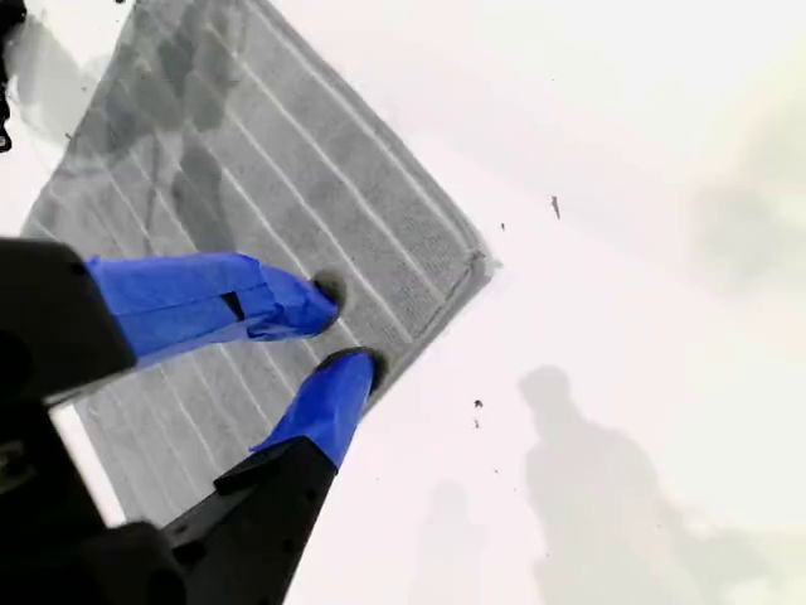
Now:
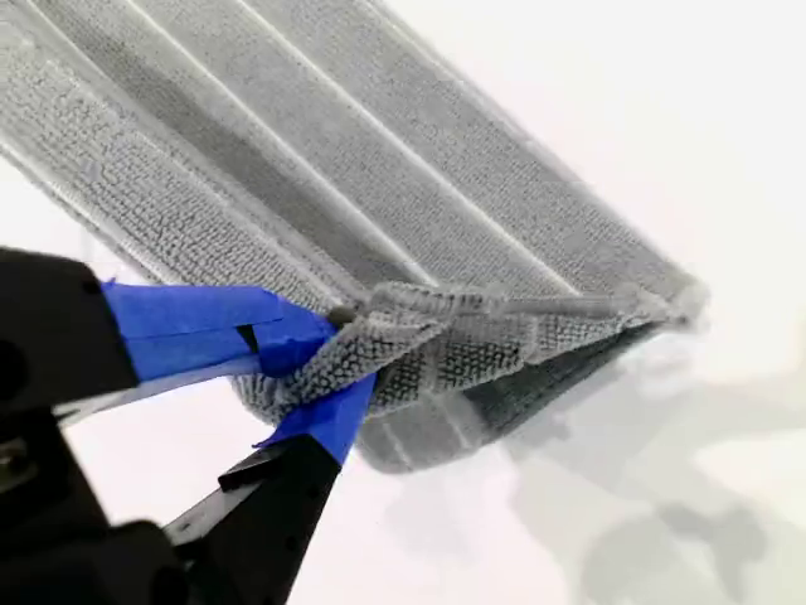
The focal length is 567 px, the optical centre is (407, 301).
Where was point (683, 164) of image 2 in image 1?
[417, 404]
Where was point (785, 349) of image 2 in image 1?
[461, 540]
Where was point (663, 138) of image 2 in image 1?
[409, 385]
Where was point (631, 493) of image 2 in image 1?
out of view
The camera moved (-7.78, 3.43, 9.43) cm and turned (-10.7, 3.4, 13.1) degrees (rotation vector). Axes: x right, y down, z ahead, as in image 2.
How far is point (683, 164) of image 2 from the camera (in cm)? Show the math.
Same point in image 1: (417, 404)
Lens distortion: small
Corrected for the turn = (417, 404) rotated by (10.7, -3.4, -13.1) degrees = (394, 297)
Shift in x = 394 - 683 = -289 px
Pixels from centre = 394 - 407 = -13 px
Depth = (focal length × move right - pixels from centre × move ahead) / shift = (567 × (-7.78) - (-13) × 9.43) / (-289) = (-4411.26 - (-122.59)) / (-289) = -4288.67 / (-289) = 14.8 cm
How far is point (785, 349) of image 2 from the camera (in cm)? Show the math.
Same point in image 1: (461, 540)
Lens distortion: small
Corrected for the turn = (461, 540) rotated by (10.7, -3.4, -13.1) degrees = (463, 410)
Shift in x = 463 - 785 = -322 px
Pixels from centre = 463 - 407 = 56 px
Depth = (focal length × move right - pixels from centre × move ahead) / shift = (567 × (-7.78) - 56 × 9.43) / (-322) = (-4411.26 - 528.08) / (-322) = -4939.34 / (-322) = 15.3 cm
